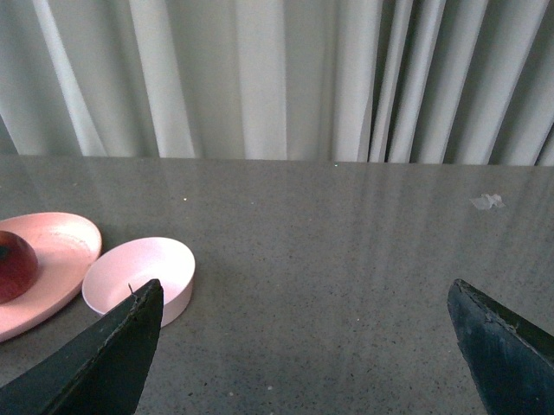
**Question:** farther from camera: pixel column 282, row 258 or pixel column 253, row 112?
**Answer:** pixel column 253, row 112

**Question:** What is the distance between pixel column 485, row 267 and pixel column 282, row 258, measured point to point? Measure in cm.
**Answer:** 26.4 cm

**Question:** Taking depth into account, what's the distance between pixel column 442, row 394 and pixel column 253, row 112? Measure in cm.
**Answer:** 54.1 cm

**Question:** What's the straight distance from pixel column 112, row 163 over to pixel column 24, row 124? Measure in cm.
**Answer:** 22.0 cm

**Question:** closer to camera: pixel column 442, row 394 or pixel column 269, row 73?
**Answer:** pixel column 442, row 394

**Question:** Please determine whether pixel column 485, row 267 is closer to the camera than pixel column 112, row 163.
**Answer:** yes

